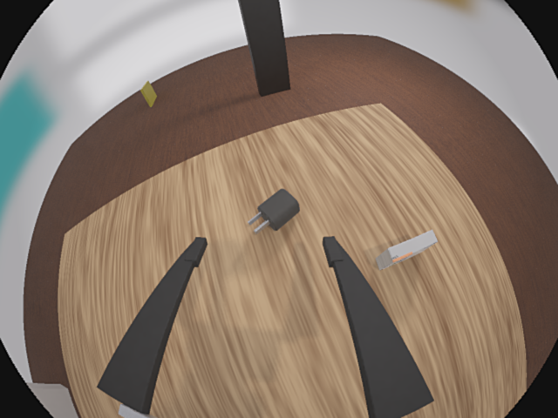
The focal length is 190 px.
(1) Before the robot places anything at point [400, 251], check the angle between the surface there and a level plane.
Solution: 0 degrees
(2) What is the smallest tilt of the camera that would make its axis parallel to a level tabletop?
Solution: 60 degrees
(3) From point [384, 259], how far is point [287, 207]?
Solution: 11 centimetres
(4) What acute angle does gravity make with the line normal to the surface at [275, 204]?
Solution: 0 degrees
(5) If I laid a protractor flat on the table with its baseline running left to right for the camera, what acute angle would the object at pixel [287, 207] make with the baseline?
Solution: 41 degrees
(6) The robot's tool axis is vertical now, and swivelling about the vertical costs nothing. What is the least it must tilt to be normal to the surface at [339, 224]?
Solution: 0 degrees
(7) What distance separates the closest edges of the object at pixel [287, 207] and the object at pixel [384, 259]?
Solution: 9 centimetres
